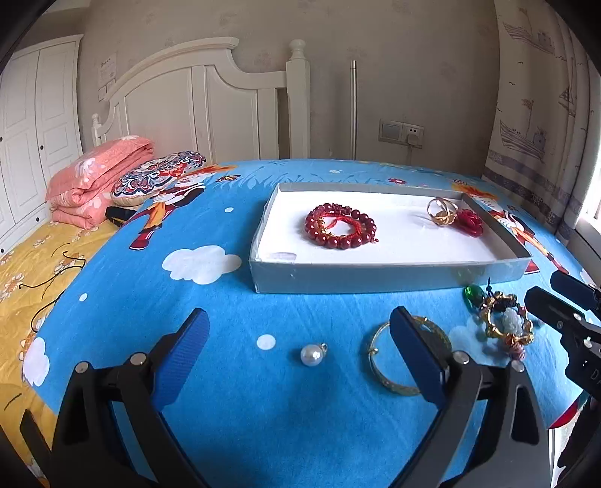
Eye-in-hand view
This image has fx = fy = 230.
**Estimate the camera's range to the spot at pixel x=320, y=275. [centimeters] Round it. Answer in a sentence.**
The spot at pixel x=320, y=275 has a depth from the camera of 17 cm.

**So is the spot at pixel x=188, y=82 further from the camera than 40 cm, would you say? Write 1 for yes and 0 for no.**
1

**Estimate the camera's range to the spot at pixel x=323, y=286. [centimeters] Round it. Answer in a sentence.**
The camera is separated from the spot at pixel x=323, y=286 by 17 cm.

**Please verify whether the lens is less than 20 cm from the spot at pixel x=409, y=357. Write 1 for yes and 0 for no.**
1

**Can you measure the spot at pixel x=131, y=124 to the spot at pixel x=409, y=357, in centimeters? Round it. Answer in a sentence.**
As the crow flies, the spot at pixel x=131, y=124 to the spot at pixel x=409, y=357 is 150 cm.

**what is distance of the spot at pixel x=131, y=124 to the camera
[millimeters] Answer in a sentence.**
The distance between the lens and the spot at pixel x=131, y=124 is 920 mm.

